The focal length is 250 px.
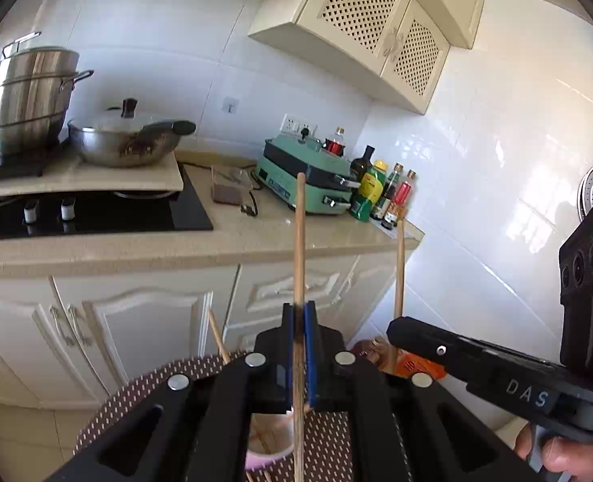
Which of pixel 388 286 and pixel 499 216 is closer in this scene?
pixel 499 216

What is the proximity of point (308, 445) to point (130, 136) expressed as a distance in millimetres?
600

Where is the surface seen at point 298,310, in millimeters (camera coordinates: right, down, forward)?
(1, 34, 119)

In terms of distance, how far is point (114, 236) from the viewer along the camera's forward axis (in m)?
0.369

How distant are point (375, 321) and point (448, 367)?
117.3 centimetres

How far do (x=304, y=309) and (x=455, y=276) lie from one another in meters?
0.980

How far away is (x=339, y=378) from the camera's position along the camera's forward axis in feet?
0.234

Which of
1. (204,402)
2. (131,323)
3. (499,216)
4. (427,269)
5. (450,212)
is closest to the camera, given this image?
(204,402)

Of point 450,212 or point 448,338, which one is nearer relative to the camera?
point 448,338

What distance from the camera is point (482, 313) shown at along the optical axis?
744 mm

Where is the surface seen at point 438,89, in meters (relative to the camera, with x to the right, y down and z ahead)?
(0.641, -0.690, 0.831)

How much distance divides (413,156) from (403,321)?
105.9 centimetres

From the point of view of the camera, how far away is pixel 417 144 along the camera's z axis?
0.958 m

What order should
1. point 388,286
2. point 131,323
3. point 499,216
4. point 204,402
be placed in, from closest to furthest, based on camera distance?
1. point 204,402
2. point 131,323
3. point 499,216
4. point 388,286

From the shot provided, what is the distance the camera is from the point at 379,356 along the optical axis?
1007mm

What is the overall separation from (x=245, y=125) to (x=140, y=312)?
0.764 m

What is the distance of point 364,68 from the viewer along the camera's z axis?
66.1 centimetres

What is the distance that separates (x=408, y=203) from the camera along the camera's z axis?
1.017 metres

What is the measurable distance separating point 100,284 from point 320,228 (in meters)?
0.573

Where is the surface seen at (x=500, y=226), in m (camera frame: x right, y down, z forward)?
(0.764, -0.061, 0.694)

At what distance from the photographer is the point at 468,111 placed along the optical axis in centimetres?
74.1

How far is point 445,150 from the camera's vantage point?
2.819 ft

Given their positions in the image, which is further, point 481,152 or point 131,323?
point 481,152
